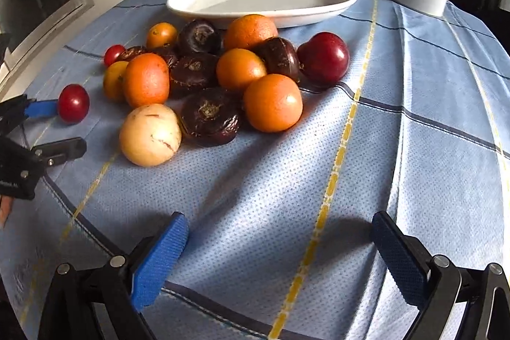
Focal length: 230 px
the small orange at (273,106), width
No need to be exact. Say it as you would aloud.
=> thirty-seven millimetres
